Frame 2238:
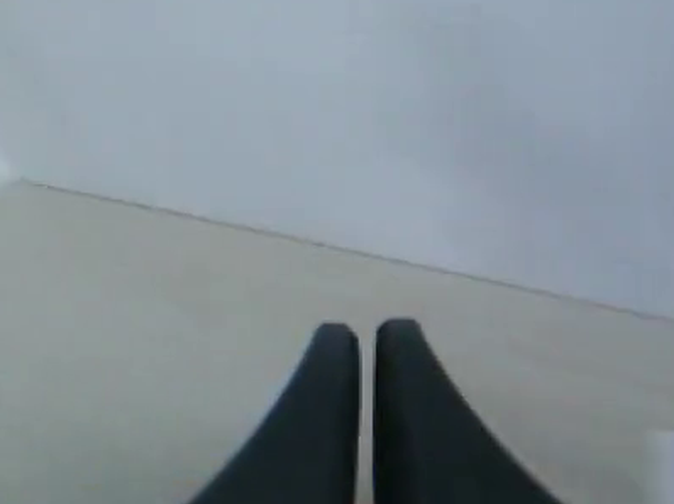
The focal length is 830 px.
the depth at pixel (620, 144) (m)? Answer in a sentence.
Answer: Pixel (620, 144) sits about 0.442 m away.
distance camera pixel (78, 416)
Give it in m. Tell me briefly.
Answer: 0.620 m.
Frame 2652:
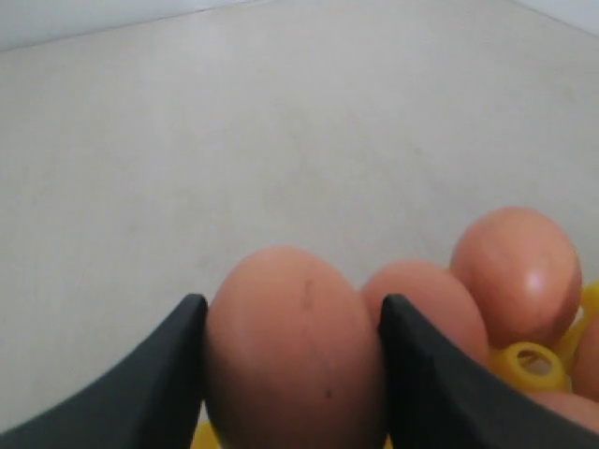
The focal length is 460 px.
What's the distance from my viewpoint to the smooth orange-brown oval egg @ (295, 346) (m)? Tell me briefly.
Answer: Approximately 0.091 m.
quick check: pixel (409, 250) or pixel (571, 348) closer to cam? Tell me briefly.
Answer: Going with pixel (571, 348).
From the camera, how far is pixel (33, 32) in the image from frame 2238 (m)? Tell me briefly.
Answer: About 0.657 m from the camera.
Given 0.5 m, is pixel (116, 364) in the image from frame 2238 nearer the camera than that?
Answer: No.
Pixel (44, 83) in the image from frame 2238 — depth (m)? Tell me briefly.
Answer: Maybe 0.702 m.
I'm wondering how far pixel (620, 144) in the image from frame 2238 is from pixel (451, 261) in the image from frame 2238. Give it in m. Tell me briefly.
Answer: Around 0.178 m.
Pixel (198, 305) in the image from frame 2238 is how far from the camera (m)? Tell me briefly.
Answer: Estimated at 0.673 m.
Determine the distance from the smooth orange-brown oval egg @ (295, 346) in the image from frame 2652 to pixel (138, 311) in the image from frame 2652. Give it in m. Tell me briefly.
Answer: Straight line: 0.169 m.
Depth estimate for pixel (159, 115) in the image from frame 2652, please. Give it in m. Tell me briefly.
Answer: Close to 0.416 m.
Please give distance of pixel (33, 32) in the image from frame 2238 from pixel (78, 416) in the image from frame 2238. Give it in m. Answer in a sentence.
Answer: That's roughly 0.296 m.
